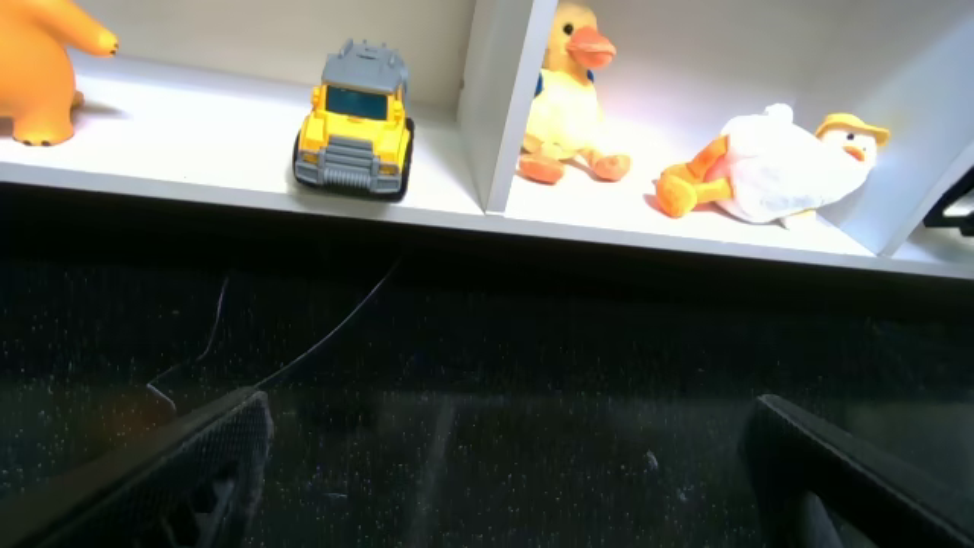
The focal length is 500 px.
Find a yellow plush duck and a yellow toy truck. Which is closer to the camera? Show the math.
Yellow plush duck: pixel (563, 131), depth ≈ 35.9 cm
Yellow toy truck: pixel (353, 143), depth ≈ 25.2 cm
Compare the depths: 25.2 < 35.9
Closer to the camera: yellow toy truck
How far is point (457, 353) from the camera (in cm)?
32.6
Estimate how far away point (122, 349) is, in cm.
27.4
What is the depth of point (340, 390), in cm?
28.3
